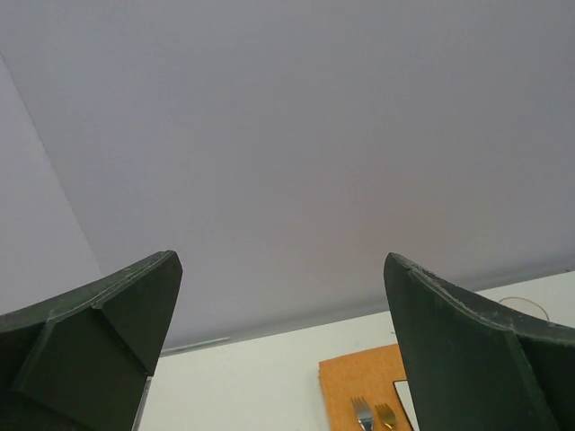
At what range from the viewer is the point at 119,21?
1.782 feet

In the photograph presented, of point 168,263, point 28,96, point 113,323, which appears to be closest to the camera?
point 113,323

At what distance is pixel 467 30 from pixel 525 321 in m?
0.706

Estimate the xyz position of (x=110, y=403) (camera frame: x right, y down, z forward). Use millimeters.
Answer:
(-50, 51, 96)

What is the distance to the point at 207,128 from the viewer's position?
63.0 centimetres

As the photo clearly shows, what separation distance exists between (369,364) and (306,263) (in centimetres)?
24.0

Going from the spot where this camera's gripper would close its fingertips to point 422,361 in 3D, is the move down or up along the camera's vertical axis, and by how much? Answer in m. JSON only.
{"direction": "down", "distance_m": 0.027}

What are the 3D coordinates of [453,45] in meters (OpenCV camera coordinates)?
(0.293, -0.315, 0.631)

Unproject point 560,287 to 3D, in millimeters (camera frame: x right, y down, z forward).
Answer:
(608, 156, 786)

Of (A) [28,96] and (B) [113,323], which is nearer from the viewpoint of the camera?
(B) [113,323]

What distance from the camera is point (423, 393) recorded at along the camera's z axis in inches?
4.16

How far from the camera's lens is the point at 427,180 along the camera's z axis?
0.738 metres

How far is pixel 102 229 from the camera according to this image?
67.8 cm

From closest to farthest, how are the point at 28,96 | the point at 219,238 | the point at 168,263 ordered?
the point at 168,263
the point at 28,96
the point at 219,238

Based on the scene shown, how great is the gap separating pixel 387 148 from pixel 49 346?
689 mm

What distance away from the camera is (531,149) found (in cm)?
74.4

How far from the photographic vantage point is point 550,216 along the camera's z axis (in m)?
0.826

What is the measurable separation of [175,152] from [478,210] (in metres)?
0.658

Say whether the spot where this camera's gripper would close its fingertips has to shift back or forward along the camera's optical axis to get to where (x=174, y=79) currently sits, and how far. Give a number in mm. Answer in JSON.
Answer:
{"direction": "forward", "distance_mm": 439}

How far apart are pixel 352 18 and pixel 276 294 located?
571 millimetres

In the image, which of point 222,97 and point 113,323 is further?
point 222,97

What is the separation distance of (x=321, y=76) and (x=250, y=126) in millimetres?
153

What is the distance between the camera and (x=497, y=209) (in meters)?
0.796

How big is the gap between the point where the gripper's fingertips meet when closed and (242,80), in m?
0.527

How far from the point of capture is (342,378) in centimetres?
64.1

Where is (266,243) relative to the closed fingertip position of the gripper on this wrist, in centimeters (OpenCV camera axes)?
(-4.8, 3.6, 59.4)
